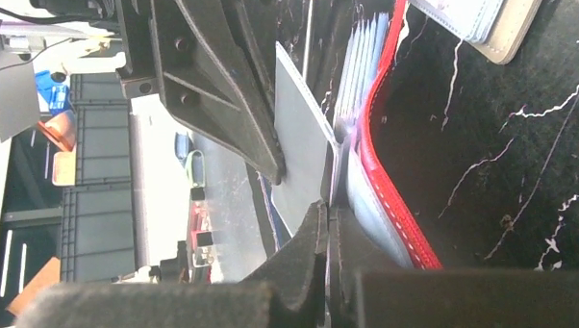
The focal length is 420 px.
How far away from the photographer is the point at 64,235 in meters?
2.331

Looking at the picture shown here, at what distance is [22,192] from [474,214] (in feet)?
10.307

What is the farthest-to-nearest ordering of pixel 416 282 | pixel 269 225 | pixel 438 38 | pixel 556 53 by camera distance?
pixel 269 225, pixel 438 38, pixel 556 53, pixel 416 282

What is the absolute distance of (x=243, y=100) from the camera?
0.583 feet

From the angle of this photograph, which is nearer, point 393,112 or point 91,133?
point 393,112

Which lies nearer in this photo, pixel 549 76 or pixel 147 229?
pixel 549 76

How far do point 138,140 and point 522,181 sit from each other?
109.01 inches

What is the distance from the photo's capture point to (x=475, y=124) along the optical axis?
0.152m

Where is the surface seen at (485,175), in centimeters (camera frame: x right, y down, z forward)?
(7.4, 0.4, 14.9)

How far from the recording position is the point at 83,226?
236.9cm

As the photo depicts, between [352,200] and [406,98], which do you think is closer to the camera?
[352,200]

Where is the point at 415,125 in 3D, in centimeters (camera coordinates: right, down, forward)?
(5.9, -1.8, 18.9)

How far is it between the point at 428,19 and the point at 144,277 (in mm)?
1092

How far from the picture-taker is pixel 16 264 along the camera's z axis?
255.7cm

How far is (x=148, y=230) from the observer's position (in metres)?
2.405

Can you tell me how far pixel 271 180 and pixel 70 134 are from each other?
9.246 feet

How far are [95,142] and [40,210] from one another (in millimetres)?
545

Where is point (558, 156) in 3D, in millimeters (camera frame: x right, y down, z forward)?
(83, -2, 120)

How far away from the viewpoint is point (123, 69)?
0.224 m

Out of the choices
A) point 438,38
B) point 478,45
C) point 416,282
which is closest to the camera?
point 416,282

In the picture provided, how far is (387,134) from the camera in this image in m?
0.213

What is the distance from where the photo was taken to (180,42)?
19.8 centimetres

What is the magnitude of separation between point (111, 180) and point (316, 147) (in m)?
2.619
